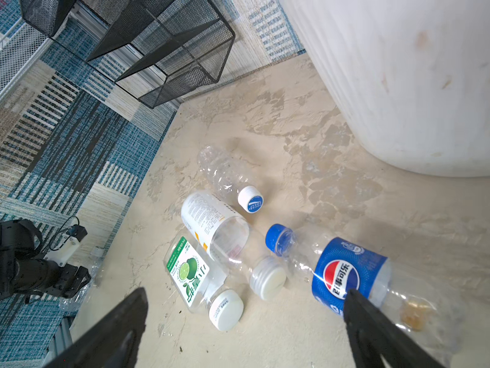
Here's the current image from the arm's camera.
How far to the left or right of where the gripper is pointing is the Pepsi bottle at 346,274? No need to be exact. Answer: right: 8 cm
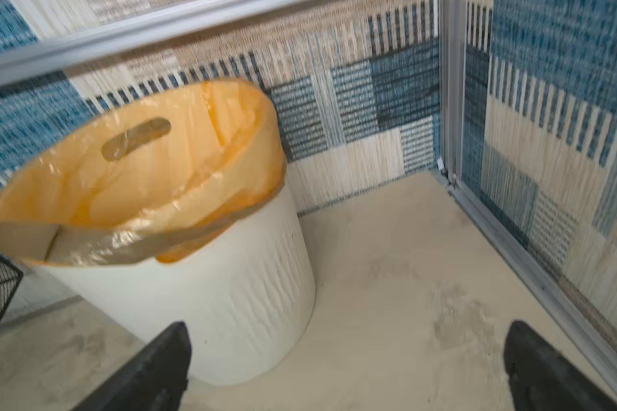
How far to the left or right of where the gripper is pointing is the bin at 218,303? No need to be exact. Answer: left: 13 cm
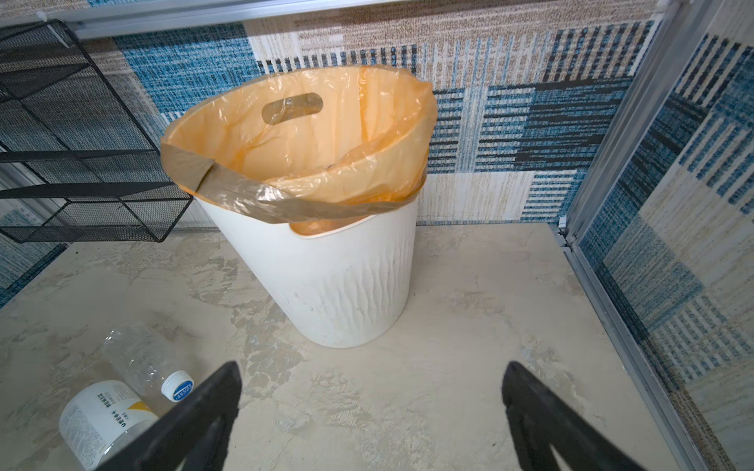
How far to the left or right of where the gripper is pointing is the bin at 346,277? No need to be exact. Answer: left: 3 cm
